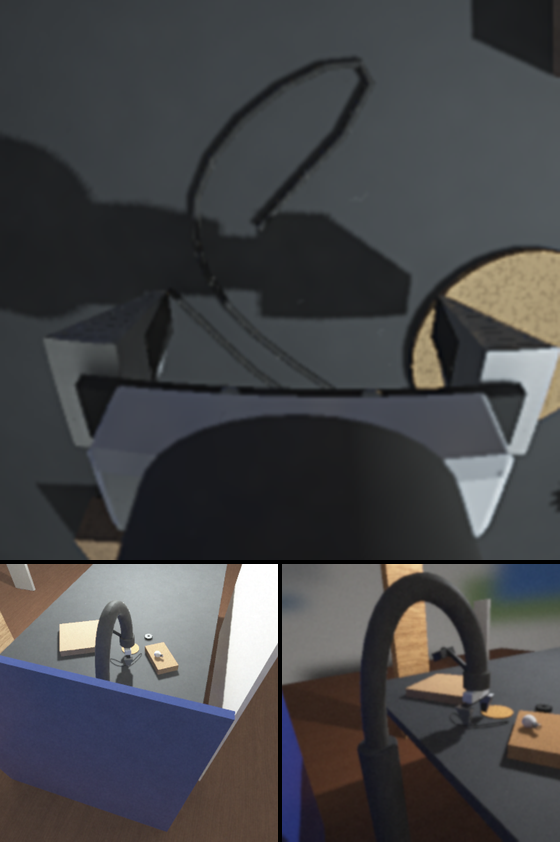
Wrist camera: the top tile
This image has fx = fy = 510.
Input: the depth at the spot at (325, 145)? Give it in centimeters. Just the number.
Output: 16.2
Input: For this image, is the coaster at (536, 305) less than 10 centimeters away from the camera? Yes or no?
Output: no
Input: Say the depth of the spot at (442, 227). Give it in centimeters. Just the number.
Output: 17.2
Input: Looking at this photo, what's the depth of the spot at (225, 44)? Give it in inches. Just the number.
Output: 5.9
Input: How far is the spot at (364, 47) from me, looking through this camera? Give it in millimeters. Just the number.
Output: 146
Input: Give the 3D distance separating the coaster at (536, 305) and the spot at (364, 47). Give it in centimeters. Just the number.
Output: 11.5
